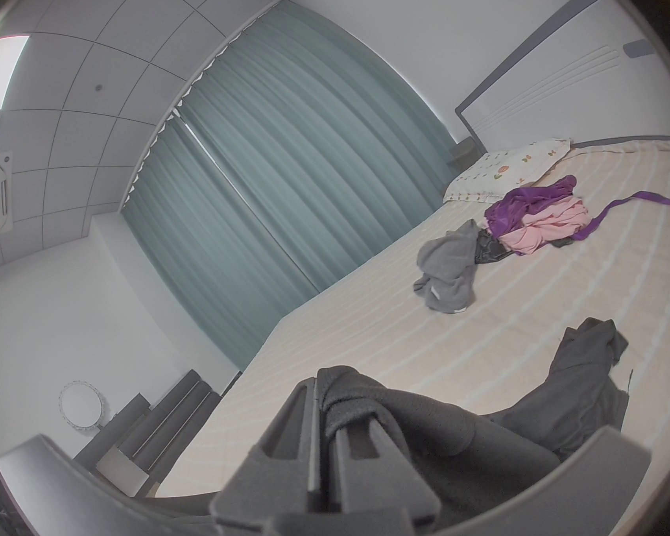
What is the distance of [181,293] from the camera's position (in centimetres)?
210.6

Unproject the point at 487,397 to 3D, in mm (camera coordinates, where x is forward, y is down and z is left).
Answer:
(221, 180, -221)

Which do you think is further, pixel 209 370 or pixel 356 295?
pixel 209 370

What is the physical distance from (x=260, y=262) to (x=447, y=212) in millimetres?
1571

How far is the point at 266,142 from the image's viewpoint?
4.990ft

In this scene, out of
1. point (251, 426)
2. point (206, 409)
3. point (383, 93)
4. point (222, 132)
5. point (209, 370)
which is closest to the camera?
point (251, 426)

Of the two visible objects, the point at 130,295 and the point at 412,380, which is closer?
the point at 412,380

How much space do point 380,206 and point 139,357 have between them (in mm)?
2995

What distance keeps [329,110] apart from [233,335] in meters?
2.502

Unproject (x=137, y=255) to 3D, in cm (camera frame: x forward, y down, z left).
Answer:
(190.9, -18.6, 250.8)

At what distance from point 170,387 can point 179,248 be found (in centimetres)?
163.8

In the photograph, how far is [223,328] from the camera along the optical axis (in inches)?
85.01

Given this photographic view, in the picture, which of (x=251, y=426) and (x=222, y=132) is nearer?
(x=251, y=426)

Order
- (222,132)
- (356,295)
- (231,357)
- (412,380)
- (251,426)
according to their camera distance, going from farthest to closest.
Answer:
1. (231,357)
2. (222,132)
3. (356,295)
4. (251,426)
5. (412,380)

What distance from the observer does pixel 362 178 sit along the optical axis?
5.031 ft

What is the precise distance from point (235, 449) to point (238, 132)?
2.138 metres

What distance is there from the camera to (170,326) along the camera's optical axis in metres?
1.881

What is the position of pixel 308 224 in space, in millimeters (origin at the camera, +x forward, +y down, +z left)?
(1690, -366, 219)

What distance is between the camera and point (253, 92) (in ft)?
4.555

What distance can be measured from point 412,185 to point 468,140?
0.534 metres

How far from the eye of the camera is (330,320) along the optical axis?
88.7 cm

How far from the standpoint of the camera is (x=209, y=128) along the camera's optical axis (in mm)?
1513

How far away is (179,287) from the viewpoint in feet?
6.846
